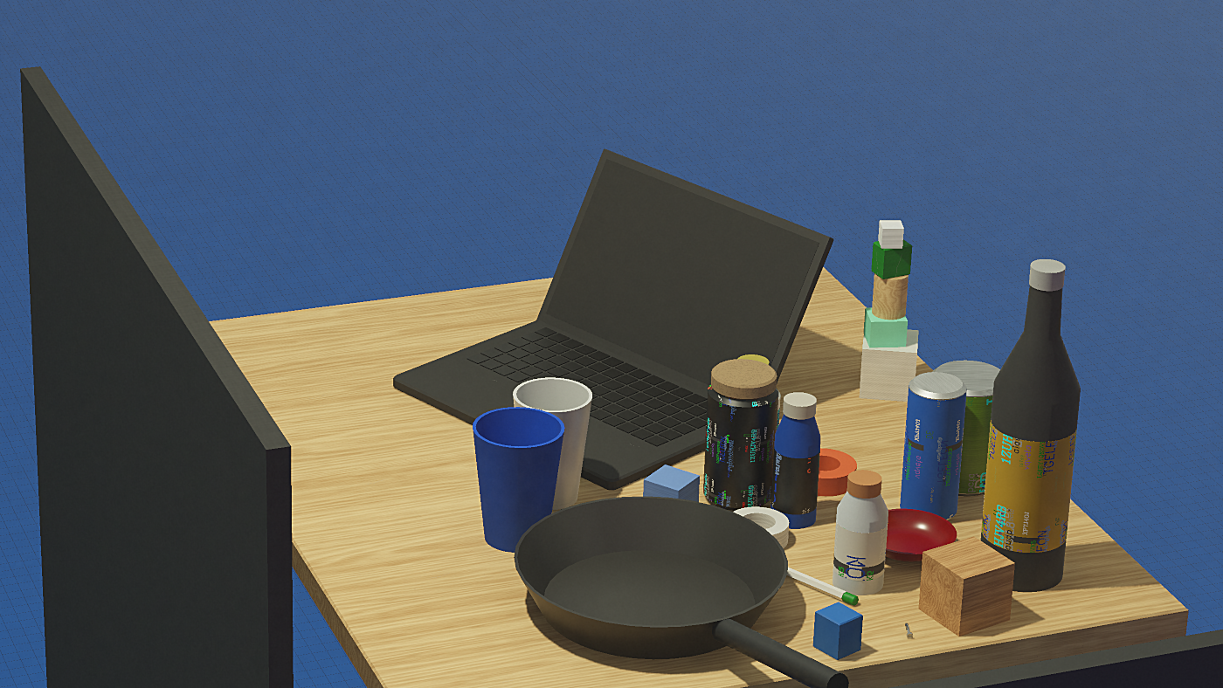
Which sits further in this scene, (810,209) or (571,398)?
(810,209)

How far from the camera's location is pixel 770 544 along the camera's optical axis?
122.91 inches

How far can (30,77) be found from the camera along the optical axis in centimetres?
341.6

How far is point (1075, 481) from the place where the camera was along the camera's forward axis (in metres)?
5.063

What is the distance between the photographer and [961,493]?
10.830 ft

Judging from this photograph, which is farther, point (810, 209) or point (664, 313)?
point (810, 209)

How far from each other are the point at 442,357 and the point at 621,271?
202 millimetres

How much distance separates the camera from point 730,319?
3.461m

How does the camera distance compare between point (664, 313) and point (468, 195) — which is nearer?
point (664, 313)

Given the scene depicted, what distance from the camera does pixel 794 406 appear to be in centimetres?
319.1

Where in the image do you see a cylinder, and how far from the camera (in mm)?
(889,297), 3456 mm

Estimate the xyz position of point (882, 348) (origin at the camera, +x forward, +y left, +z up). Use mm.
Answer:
(3471, -267, -5)

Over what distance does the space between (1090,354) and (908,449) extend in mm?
2278

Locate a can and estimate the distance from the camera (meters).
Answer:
(933, 443), 3.214 meters

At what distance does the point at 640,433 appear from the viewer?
3.377 m

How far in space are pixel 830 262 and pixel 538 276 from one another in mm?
483

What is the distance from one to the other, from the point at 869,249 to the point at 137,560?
275.8 cm

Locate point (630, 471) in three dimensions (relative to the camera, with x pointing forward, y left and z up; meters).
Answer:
(3.305, -0.018, -0.120)

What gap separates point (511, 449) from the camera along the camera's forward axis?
10.241 feet
